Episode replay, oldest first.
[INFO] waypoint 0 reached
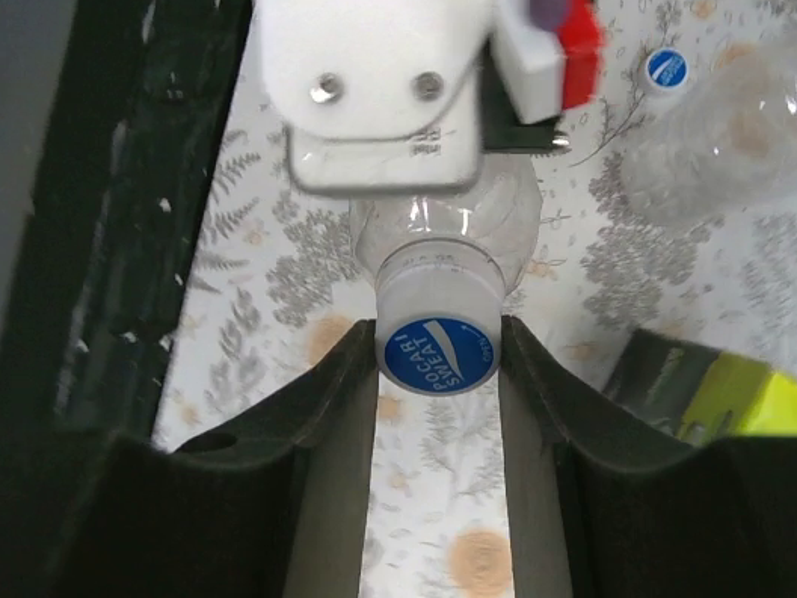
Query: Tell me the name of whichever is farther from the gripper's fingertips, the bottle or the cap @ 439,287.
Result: The bottle.
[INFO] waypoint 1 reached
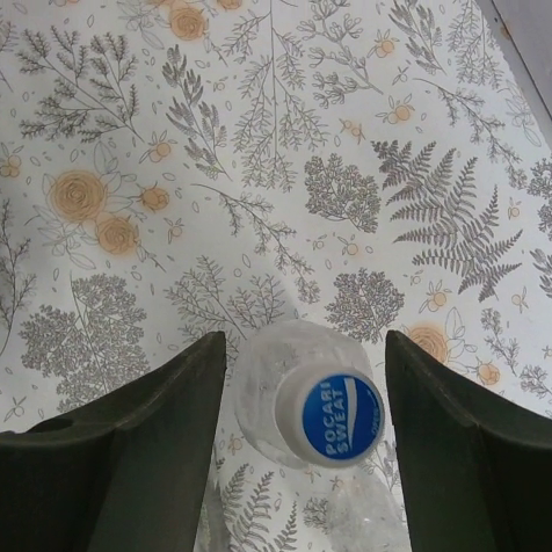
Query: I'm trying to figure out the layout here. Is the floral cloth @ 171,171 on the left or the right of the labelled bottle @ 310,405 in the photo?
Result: Left.
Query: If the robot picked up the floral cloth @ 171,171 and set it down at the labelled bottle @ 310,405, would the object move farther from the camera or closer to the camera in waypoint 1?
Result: Closer.
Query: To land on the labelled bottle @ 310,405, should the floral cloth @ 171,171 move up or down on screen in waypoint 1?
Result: Down.
